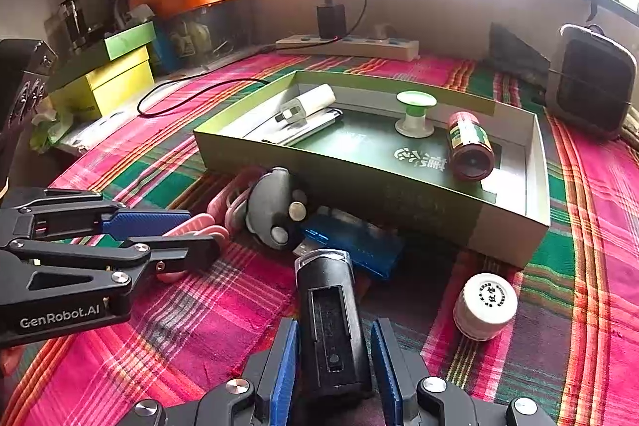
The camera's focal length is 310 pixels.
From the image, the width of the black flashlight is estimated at 2.3 cm.
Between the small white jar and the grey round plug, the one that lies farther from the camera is the grey round plug.
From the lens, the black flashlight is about 10.9 cm away.
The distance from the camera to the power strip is 43.5 cm.
